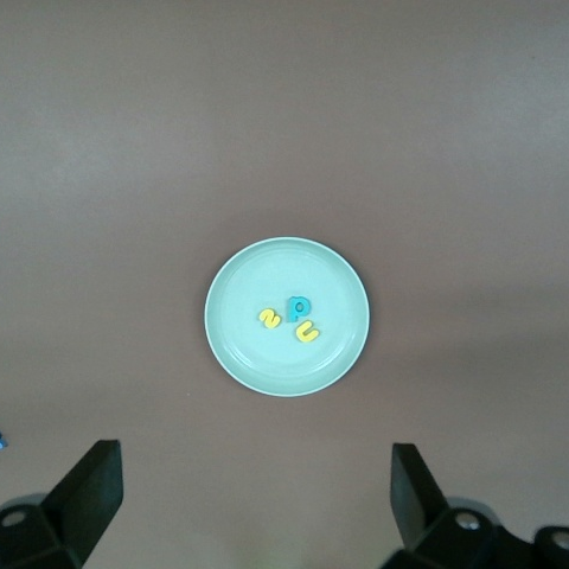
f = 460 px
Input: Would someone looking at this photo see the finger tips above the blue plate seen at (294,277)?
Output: No.
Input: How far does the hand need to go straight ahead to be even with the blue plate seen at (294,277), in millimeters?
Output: The blue plate seen at (294,277) is 404 mm ahead.
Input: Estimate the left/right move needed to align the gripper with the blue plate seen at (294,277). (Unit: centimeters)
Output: Approximately 1.9 cm to the right.
